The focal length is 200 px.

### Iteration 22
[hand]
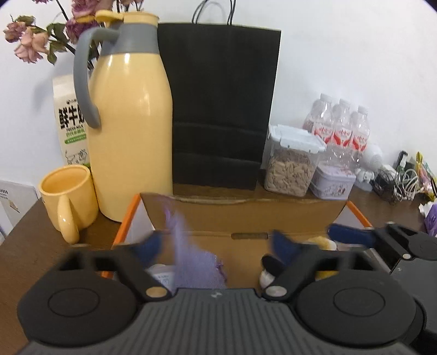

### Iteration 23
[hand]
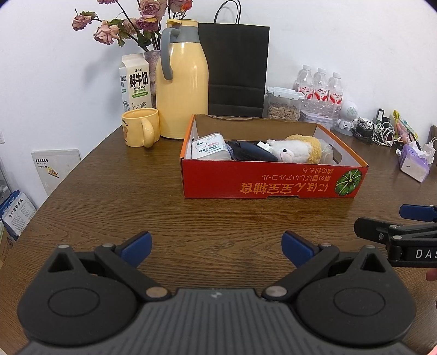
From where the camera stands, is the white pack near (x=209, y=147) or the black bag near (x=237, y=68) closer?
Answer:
the white pack
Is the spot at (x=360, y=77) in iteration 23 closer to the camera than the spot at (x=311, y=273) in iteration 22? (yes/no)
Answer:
no
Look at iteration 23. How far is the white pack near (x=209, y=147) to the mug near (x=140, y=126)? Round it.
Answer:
0.20 m
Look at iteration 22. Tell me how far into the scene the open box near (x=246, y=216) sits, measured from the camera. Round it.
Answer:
0.29 m
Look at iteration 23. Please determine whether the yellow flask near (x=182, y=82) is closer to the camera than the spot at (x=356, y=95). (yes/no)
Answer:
yes
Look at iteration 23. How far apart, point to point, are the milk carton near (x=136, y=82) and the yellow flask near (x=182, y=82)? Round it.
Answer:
0.17 m
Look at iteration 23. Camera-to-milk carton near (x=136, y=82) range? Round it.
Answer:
0.51 m
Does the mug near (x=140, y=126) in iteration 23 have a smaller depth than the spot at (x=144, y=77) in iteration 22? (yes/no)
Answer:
no
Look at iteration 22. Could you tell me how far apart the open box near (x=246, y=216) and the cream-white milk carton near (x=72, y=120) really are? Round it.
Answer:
0.36 m
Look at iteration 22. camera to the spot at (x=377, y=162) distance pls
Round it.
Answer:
0.46 m
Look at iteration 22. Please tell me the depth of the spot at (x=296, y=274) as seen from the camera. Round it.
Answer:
0.07 m
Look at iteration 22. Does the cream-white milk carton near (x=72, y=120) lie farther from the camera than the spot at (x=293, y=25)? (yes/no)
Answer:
no
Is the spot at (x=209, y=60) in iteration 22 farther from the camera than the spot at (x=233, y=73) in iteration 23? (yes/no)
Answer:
no
